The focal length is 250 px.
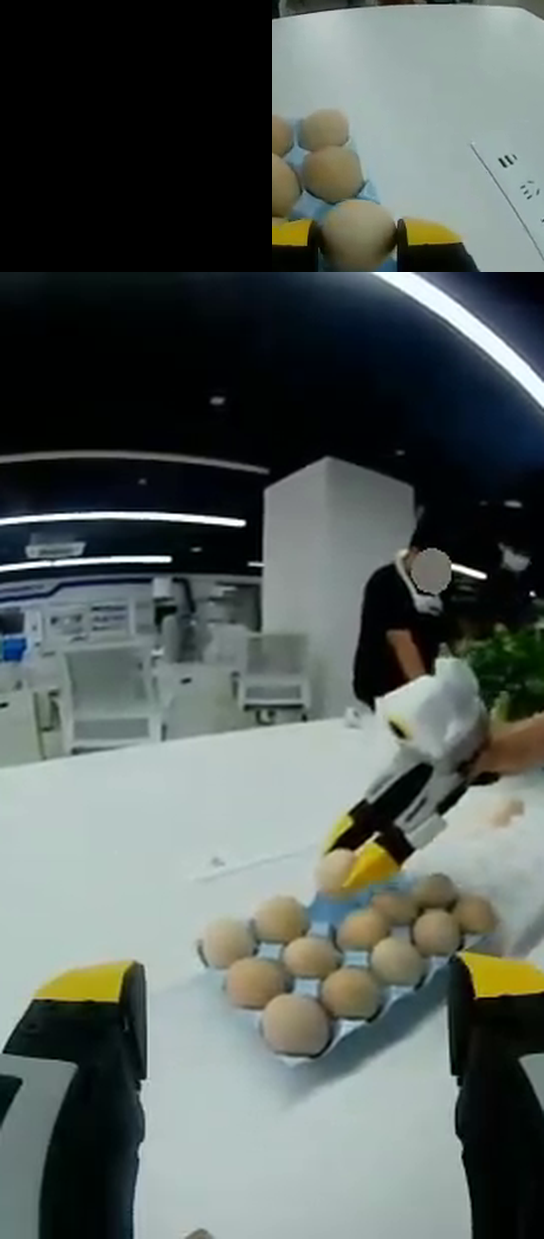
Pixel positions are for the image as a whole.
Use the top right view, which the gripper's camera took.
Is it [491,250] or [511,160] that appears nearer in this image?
[491,250]

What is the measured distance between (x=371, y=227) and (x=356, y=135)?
16.4 centimetres

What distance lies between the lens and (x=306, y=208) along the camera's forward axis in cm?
15.3

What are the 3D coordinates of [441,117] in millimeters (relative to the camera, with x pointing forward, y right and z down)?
(295, 40, -21)

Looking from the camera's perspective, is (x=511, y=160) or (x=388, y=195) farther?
(x=511, y=160)

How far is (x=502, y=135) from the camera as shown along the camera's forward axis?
0.29m

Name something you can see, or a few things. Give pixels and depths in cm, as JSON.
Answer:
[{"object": "tabletop", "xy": [448, 97], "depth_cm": 32.5}]

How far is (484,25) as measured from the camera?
558 mm

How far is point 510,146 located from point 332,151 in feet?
0.67

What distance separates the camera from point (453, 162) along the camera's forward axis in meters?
0.25

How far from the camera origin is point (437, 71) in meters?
0.37

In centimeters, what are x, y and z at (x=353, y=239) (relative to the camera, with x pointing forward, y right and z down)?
(9.8, -2.1, 4.5)

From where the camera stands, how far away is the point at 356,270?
0.10 m

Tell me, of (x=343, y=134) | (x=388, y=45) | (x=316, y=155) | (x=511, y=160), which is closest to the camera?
(x=316, y=155)

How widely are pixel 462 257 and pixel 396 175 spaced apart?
0.502ft

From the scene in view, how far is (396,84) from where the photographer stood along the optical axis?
33.0 centimetres

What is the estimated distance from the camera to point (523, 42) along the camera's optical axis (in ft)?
1.70

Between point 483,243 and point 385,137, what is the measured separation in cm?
14.4
